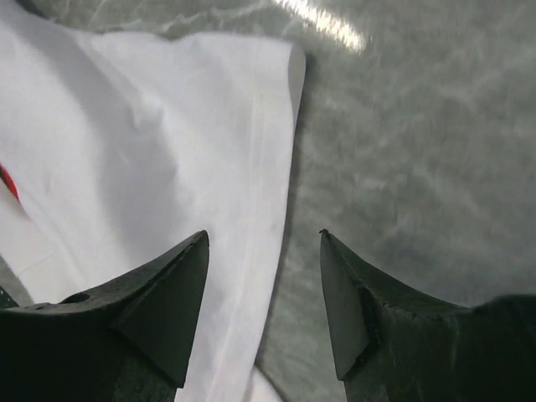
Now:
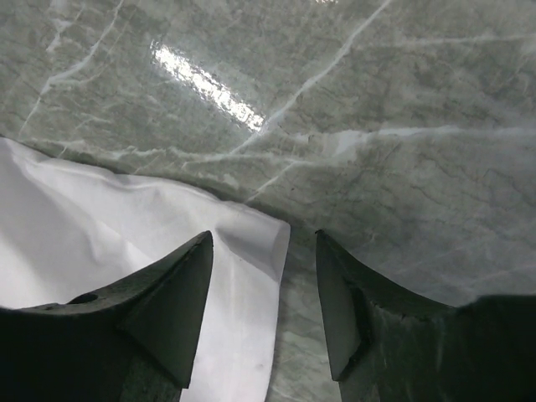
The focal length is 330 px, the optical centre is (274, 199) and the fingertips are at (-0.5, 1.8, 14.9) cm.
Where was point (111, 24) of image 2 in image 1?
out of view
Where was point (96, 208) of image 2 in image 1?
[144, 75]
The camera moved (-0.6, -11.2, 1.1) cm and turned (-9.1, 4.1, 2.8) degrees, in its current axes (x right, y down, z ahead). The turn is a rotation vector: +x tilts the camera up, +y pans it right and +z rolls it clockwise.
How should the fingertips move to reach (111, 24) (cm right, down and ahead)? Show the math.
Match in image 1: out of view, so can't triangulate
Depth by eye ≈ 14.1 cm
Right of the camera ≈ -7.1 cm
Down from the camera ≈ -7.6 cm
From the fingertips = (right, down, depth) − fingertips = (-7.1, -7.6, 14.1) − (-0.5, 1.8, 14.9) = (-6.6, -9.4, -0.8) cm
Between the fingers? no
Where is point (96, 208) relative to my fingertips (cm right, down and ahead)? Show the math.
Match in image 1: (144, 75)
Lens distortion: small
Without the rotation = (144, 75) rotated by (9.1, -4.1, -2.8) degrees = (96, 13)
Disparity in y = 13 − 208 = -195 px
Pixels from centre = 13 − 199 = -186 px
Depth = (focal length × move down − pixels from centre × move ahead) ÷ disparity = (330 × (-11.2) − (-186) × 1.1) ÷ (-195) = (-3696 − (-204.6)) ÷ (-195) = -3491.4 ÷ (-195) = 17.9 cm
Right of the camera = (x − centre x) × depth ÷ focal length = (96 − 274) × 17.9 ÷ 330 = -9.7 cm
Down from the camera = (y − centre y) × depth ÷ focal length = (208 − 199) × 17.9 ÷ 330 = 0.5 cm
From the fingertips = (right, down, depth) − fingertips = (-9.7, 0.5, 17.9) − (-0.5, 1.8, 14.9) = (-9.2, -1.3, 3.0) cm
Between the fingers? no
